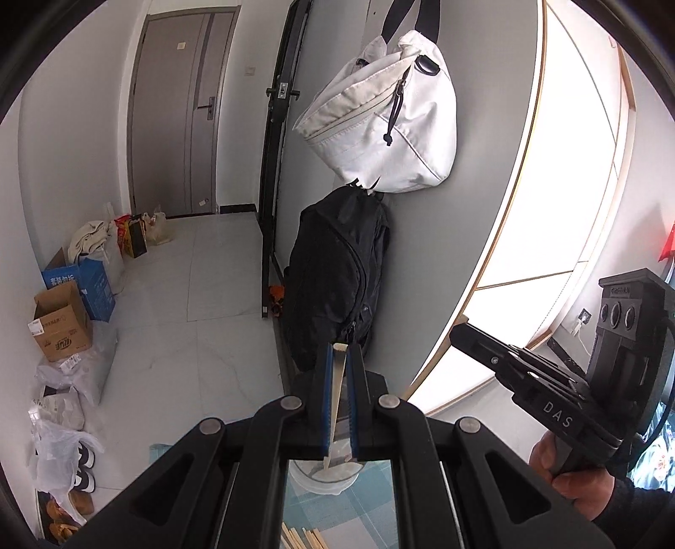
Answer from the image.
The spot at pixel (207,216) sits 211 cm from the camera.
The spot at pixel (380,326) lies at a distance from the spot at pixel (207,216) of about 213 cm.
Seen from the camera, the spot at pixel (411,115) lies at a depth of 26 cm.
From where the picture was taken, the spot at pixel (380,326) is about 59 cm away.
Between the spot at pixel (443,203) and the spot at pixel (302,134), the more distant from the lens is the spot at pixel (443,203).
